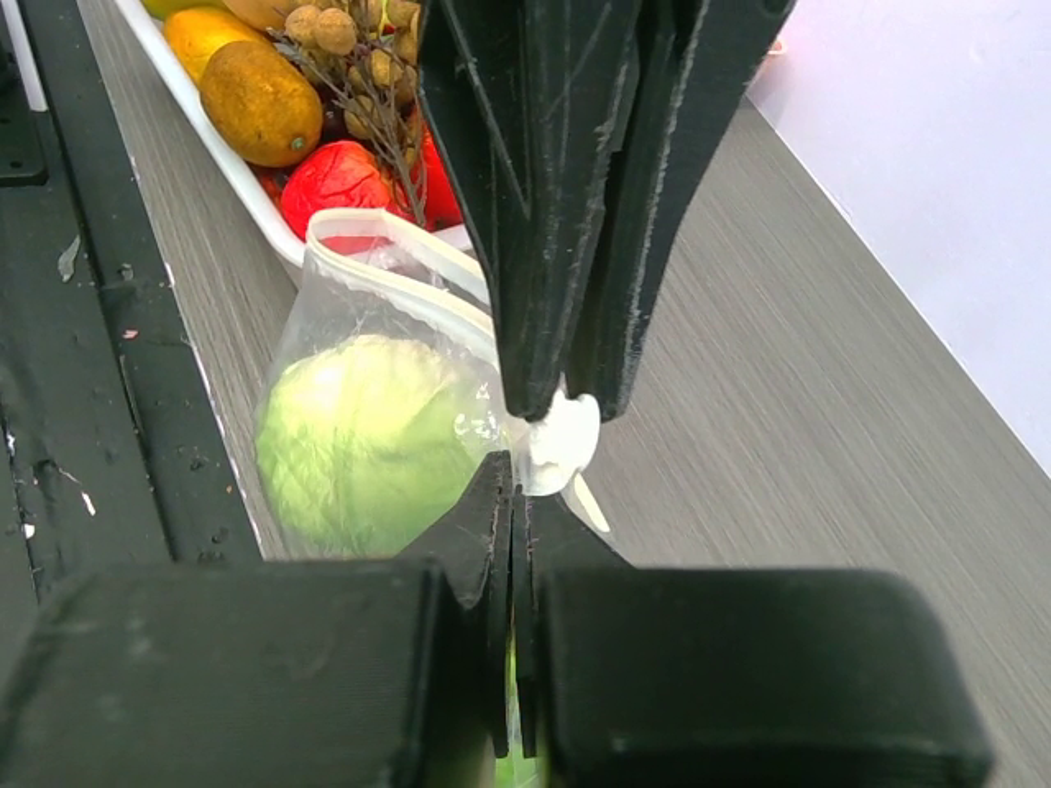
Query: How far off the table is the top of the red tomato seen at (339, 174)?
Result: Approx. 13.6 cm
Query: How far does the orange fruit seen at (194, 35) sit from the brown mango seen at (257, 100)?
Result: Approx. 16.1 cm
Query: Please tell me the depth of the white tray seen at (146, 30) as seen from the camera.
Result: Approx. 38.0 cm
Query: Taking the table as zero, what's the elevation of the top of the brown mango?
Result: Approx. 15.6 cm
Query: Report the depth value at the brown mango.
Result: Approx. 32.0 cm
